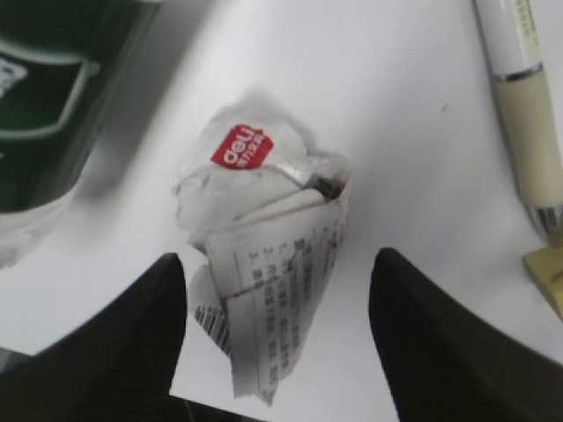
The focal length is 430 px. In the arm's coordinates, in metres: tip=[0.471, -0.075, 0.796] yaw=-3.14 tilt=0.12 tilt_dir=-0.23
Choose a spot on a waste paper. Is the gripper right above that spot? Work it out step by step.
Waste paper: pixel (264, 255)
Where the gripper would land: (279, 285)
Gap right in the picture ~ -0.004 m
Gap up in the picture ~ 0.014 m
Picture right, in the arm's axes = (cos(yaw), sin(yaw)) = (cos(-3.14), sin(-3.14)) = (-1.000, -0.002)
Picture up, in the arm's axes = (-sin(yaw), cos(yaw)) = (0.002, -1.000)
Move = gap right * picture right + gap up * picture up = -0.004 * (-1.000, -0.002) + 0.014 * (0.002, -1.000) = (0.004, -0.014) m
New position = tip + move = (0.471, -0.075) + (0.004, -0.014) = (0.475, -0.089) m
Length of the move = sqrt(0.004**2 + (-0.014)**2) = 0.015 m
Lined up (within 0.02 m)? 0.015 < 0.02, so yes
